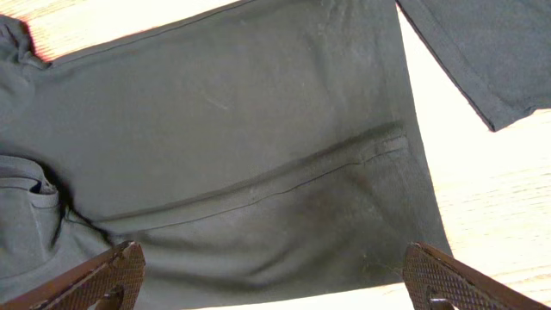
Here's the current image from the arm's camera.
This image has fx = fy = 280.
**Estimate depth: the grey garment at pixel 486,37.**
24.4 centimeters

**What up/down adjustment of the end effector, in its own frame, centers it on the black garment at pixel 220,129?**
Down 2.6 centimeters

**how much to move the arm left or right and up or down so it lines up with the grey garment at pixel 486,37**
Right 18.8 centimeters, up 6.3 centimeters

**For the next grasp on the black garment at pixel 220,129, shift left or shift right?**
Left

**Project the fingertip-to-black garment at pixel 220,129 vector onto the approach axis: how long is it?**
20.3 centimeters

